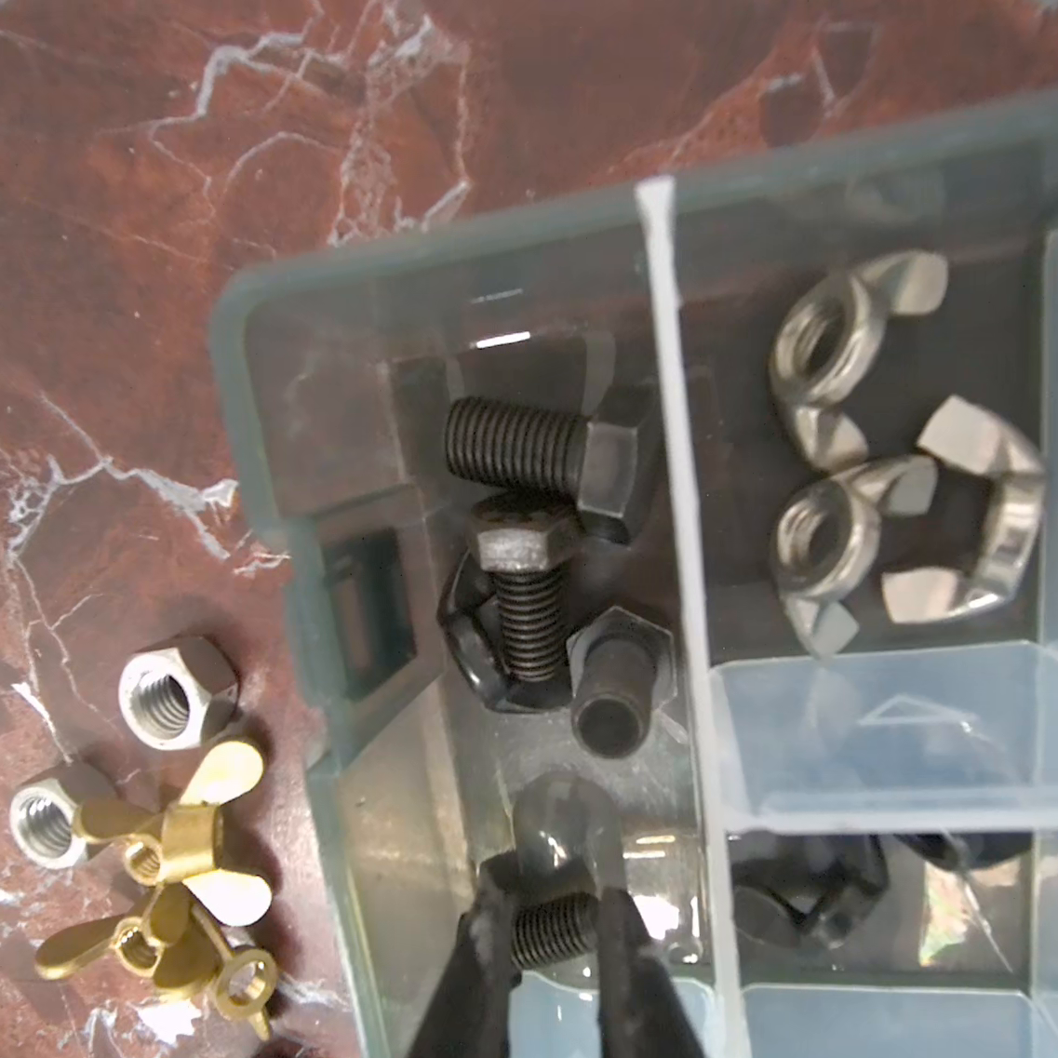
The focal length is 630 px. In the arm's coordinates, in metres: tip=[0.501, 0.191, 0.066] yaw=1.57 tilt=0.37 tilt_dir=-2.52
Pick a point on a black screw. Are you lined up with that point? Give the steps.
Black screw: at (553, 933)
Where the gripper would land: (590, 755)
Error right in the image ≈ -0.006 m
Error up in the image ≈ -0.036 m
Image right, in the arm's axes = (cos(yaw), sin(yaw)) = (cos(1.57), sin(1.57)) = (0.001, 1.000)
Image up, in the arm's axes = (-sin(yaw), cos(yaw)) = (-1.000, 0.001)
Move = error right × image right + error up × image up = -0.006 × (0.001, 1.000) + (-0.036) × (-1.000, 0.001) = (0.036, -0.006) m
Target = tip + move = (0.501, 0.191) + (0.036, -0.006) = (0.537, 0.185) m
Length of the move = √(0.036² + (-0.006)²) = 0.036 m
Lined up (within 0.02 m)? 0.036 ≥ 0.02, so no
